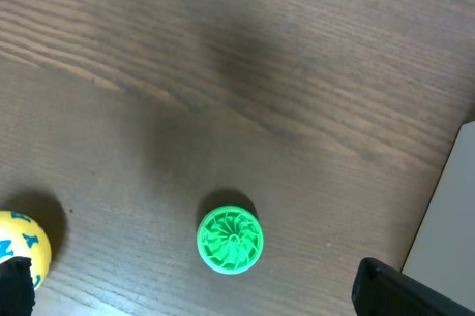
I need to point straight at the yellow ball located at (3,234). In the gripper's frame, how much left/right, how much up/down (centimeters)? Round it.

12 cm to the left and 7 cm down

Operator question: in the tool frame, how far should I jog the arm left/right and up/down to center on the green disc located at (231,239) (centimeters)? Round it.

3 cm to the right and 10 cm down

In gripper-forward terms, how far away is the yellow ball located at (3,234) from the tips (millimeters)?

103 mm

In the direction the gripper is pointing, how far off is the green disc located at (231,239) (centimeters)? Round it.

13 cm

